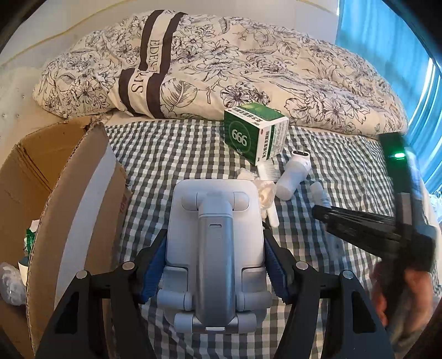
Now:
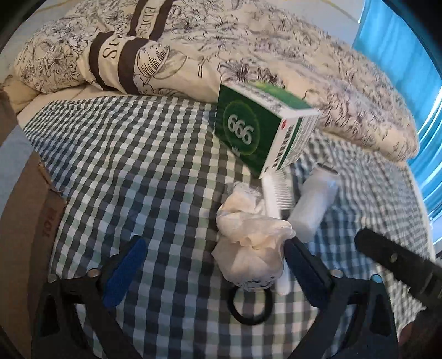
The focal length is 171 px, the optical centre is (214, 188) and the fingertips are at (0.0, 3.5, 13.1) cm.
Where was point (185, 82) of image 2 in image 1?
[199, 108]
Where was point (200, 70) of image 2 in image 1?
[208, 98]
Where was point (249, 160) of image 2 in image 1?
[248, 155]
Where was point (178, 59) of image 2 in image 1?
[191, 91]
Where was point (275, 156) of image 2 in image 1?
[262, 151]
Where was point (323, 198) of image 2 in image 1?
[297, 172]
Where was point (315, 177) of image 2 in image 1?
[292, 161]
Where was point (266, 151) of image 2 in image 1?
[255, 149]
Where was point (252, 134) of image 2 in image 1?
[246, 140]
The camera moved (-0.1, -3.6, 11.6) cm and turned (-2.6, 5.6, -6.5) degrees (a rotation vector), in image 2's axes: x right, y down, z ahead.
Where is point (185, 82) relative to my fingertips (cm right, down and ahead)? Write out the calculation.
In image 1: (199, 108)
Lens distortion: too large to triangulate
Depth by eye ≈ 23.0 cm
Right of the camera ≈ -4.6 cm
Down from the camera ≈ -16.8 cm
From the fingertips = (right, down, depth) - fingertips = (-4.6, -16.8, 23.0) - (0.0, 3.5, 13.1) = (-4.6, -20.3, 9.9) cm
Between the fingers? no
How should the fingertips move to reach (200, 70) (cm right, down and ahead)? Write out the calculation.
In image 1: (208, 98)
Lens distortion: too large to triangulate
Depth by eye ≈ 22.0 cm
Right of the camera ≈ -2.3 cm
Down from the camera ≈ -18.6 cm
From the fingertips = (right, down, depth) - fingertips = (-2.3, -18.6, 22.0) - (0.0, 3.5, 13.1) = (-2.3, -22.1, 8.9) cm
Between the fingers? no
